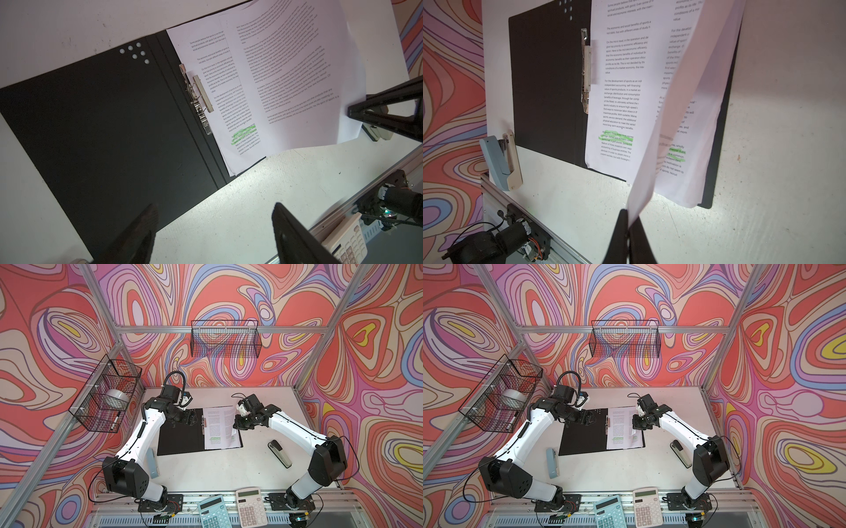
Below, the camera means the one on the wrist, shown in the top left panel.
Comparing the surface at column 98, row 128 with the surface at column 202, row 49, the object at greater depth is the surface at column 202, row 49.
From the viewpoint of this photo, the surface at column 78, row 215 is 24.1 centimeters away.
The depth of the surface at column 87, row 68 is 24.5 centimeters.
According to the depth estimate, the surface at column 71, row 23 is 24.1 centimeters from the camera.
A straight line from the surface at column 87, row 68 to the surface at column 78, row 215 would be 22.6 centimeters long.
